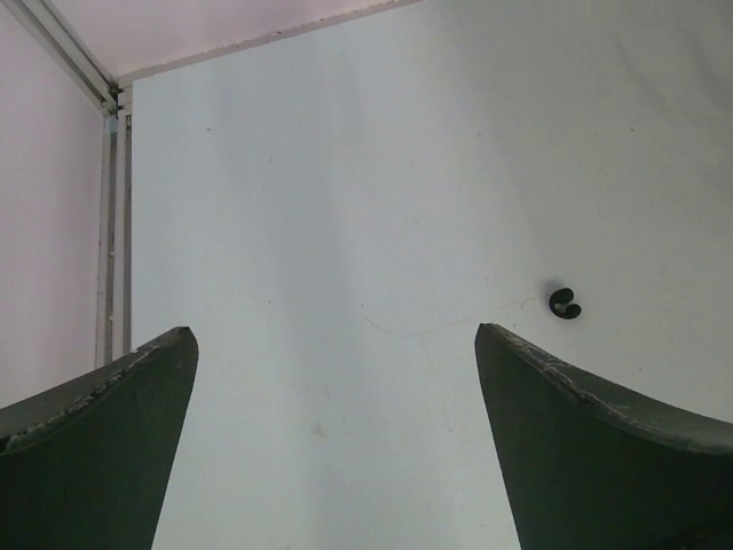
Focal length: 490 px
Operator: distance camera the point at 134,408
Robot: Close to 10.3 cm.
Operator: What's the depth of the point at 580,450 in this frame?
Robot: The camera is 8.8 cm from the point at 580,450.
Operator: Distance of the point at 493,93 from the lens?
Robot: Estimated at 52.9 cm.
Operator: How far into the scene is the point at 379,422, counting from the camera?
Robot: The point at 379,422 sits about 41.4 cm away.
